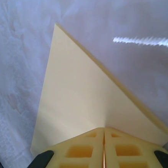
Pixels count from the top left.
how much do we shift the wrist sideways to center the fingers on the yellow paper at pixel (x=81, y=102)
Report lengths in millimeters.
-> left by 16 millimeters
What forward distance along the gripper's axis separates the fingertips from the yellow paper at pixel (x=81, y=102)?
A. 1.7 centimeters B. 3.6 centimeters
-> A. 1.7 centimeters
